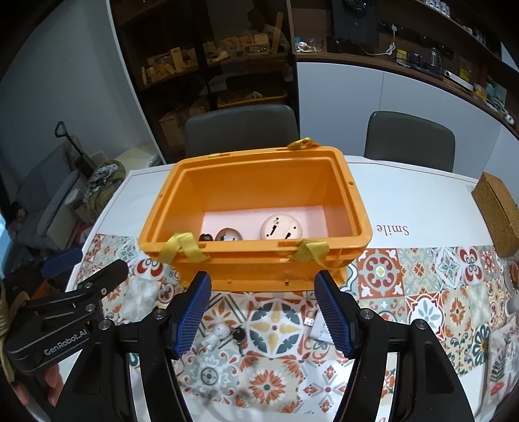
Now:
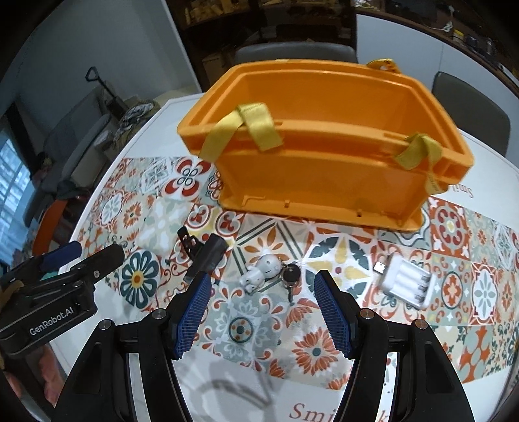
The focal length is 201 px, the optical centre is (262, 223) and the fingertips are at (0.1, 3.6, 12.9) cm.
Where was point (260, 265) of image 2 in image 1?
[214, 330]
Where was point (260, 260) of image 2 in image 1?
[214, 327]
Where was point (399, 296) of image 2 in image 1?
[327, 341]
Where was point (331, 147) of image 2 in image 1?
[243, 255]
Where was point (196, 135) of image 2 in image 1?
[152, 252]
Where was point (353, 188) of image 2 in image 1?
[274, 268]
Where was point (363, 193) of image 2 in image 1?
[284, 270]
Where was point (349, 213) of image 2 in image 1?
[278, 283]
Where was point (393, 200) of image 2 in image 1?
[310, 271]
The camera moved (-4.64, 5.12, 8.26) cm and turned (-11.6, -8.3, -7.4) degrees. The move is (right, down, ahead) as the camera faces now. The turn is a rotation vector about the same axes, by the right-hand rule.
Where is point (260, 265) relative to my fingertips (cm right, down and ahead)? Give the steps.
Match in image 1: (214, 330)
Lens distortion: too large to triangulate
Estimated depth ≈ 22.0 cm
Right of the camera = (x − centre x) × depth / focal length = (260 − 262) × 22.0 / 201 = -0.2 cm
Down from the camera = (y − centre y) × depth / focal length = (265 − 223) × 22.0 / 201 = 4.6 cm
Offset = (right, down, depth) − fingertips = (-0.2, 4.6, 22.0) − (0.1, 3.6, 12.9) = (-0.3, 1.0, 9.1) cm
Between the fingers? no
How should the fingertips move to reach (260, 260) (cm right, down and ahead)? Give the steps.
Match in image 1: (214, 327)
Lens distortion: too large to triangulate
Estimated depth ≈ 22.3 cm
Right of the camera = (x − centre x) × depth / focal length = (260 − 262) × 22.3 / 201 = -0.2 cm
Down from the camera = (y − centre y) × depth / focal length = (260 − 223) × 22.3 / 201 = 4.1 cm
Offset = (right, down, depth) − fingertips = (-0.2, 4.1, 22.3) − (0.1, 3.6, 12.9) = (-0.3, 0.5, 9.4) cm
Between the fingers? no
